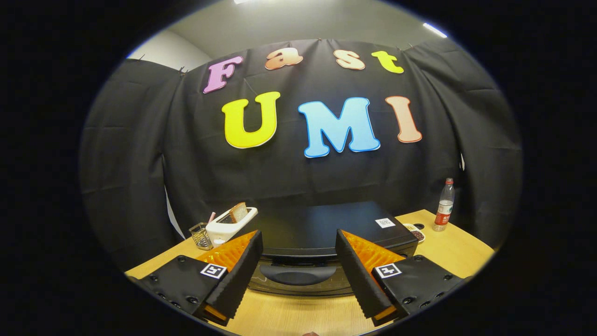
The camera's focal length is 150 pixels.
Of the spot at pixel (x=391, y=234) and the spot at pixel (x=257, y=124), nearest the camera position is the spot at pixel (x=391, y=234).
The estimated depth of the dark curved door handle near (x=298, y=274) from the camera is 5.9 in.
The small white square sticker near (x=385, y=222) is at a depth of 9.8 in.
